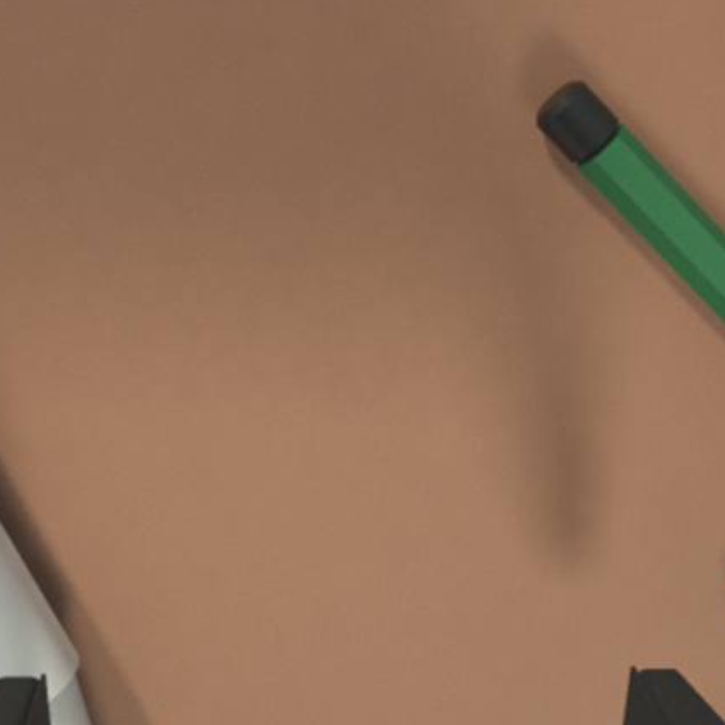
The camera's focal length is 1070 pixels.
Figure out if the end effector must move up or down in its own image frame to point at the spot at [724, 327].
up
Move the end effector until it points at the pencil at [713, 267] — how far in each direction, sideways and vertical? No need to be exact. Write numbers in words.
five centimetres right / six centimetres up
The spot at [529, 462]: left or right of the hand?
right
